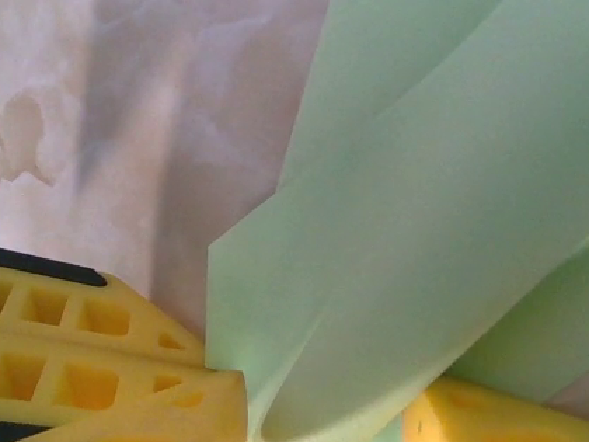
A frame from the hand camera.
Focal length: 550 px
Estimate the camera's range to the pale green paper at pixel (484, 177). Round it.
From the viewpoint of this photo, the pale green paper at pixel (484, 177) is 7 cm away.
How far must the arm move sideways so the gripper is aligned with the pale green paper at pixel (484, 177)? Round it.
The lateral offset of the pale green paper at pixel (484, 177) from the gripper fingertips is 2 cm right.
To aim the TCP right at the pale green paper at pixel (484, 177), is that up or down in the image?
For pointing at the pale green paper at pixel (484, 177), the required shift in the wrist image is up.
